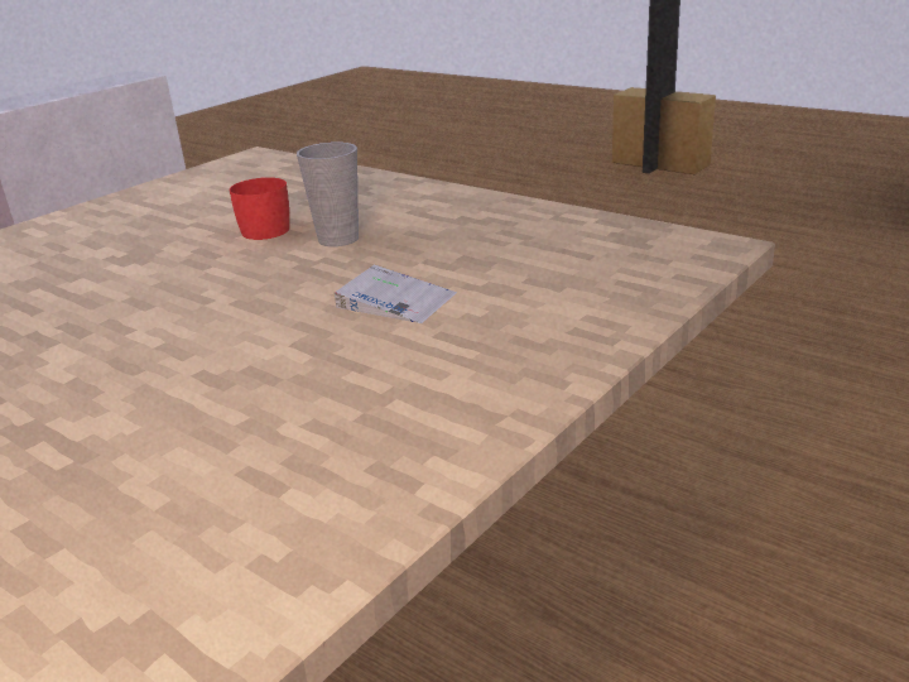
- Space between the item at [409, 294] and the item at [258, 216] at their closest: 0.192 m
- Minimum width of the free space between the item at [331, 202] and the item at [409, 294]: 0.109 m
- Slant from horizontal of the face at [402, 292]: 10°
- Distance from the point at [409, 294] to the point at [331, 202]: 0.185 m
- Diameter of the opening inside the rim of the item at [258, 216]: 0.066 m
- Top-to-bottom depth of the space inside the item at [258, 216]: 0.050 m
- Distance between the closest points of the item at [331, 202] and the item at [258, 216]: 0.041 m
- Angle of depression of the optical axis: 28°
